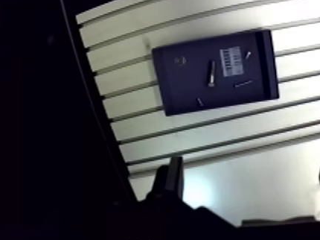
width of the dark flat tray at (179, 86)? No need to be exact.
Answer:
Best guess: 13 cm.
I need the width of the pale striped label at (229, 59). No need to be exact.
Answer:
roughly 4 cm
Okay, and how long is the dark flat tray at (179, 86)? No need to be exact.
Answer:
My estimate is 21 cm.
